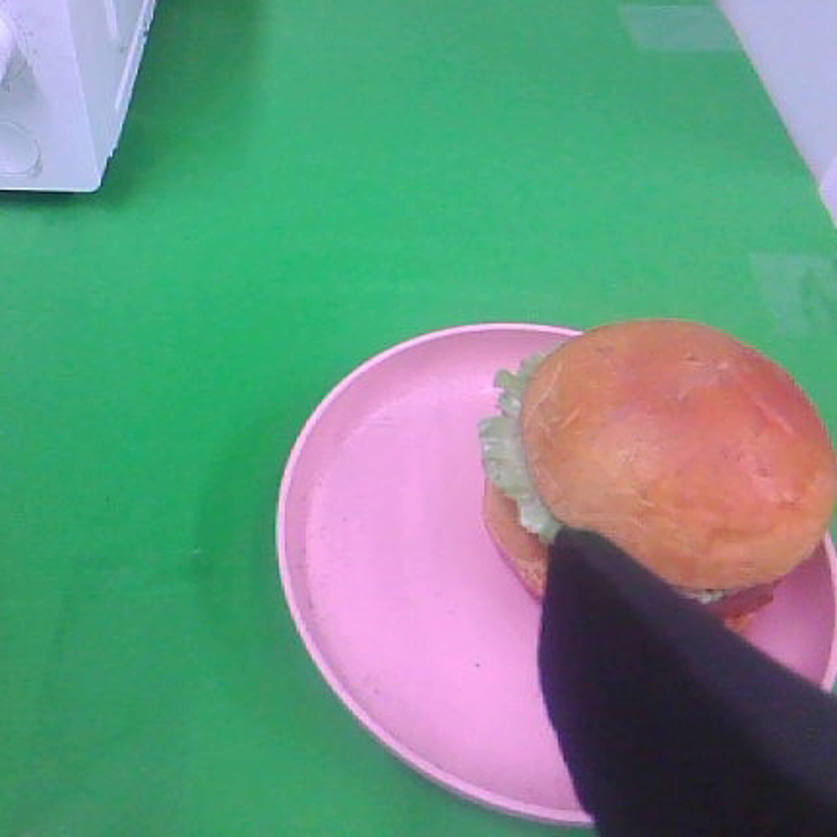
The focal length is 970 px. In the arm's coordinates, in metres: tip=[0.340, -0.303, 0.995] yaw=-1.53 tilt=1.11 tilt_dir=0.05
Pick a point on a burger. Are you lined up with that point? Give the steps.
Burger: at (655, 434)
Where the gripper would land if lowered straight down: below the image
Error right in the image ≈ 0.120 m
Error up in the image ≈ 0.123 m
Image right, in the arm's axes = (cos(yaw), sin(yaw)) = (cos(-1.53), sin(-1.53)) = (0.041, -0.999)
Image up, in the arm's axes = (-sin(yaw), cos(yaw)) = (0.999, 0.041)
Move = error right × image right + error up × image up = 0.120 × (0.041, -0.999) + 0.123 × (0.999, 0.041) = (0.128, -0.115) m
New position = tip + move = (0.340, -0.303) + (0.128, -0.115) = (0.468, -0.418) m
Distance to move = √(0.128² + (-0.115)²) = 0.172 m
Lined up (within 0.02 m)? 0.172 ≥ 0.02, so no
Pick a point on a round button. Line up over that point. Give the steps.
Round button: at (6, 148)
Where the gripper would land if lowered straight down: below the image
Error right in the image ≈ -0.134 m
Error up in the image ≈ 0.355 m
Image right, in the arm's axes = (cos(yaw), sin(yaw)) = (cos(-1.53), sin(-1.53)) = (0.041, -0.999)
Image up, in the arm's axes = (-sin(yaw), cos(yaw)) = (0.999, 0.041)
Move = error right × image right + error up × image up = -0.134 × (0.041, -0.999) + 0.355 × (0.999, 0.041) = (0.349, 0.148) m
New position = tip + move = (0.340, -0.303) + (0.349, 0.148) = (0.689, -0.155) m
Distance to move = √(0.349² + 0.148²) = 0.379 m
Lined up before moving (within 0.02 m)? 0.379 ≥ 0.02, so no
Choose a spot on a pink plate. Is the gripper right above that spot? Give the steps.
Pink plate: at (415, 619)
Where the gripper would land if lowered straight down: below the image
Error right in the image ≈ 0.053 m
Error up in the image ≈ 0.109 m
Image right, in the arm's axes = (cos(yaw), sin(yaw)) = (cos(-1.53), sin(-1.53)) = (0.041, -0.999)
Image up, in the arm's axes = (-sin(yaw), cos(yaw)) = (0.999, 0.041)
Move = error right × image right + error up × image up = 0.053 × (0.041, -0.999) + 0.109 × (0.999, 0.041) = (0.111, -0.048) m
New position = tip + move = (0.340, -0.303) + (0.111, -0.048) = (0.451, -0.351) m
Distance to move = √(0.111² + (-0.048)²) = 0.121 m
Lined up (within 0.02 m)? 0.121 ≥ 0.02, so no
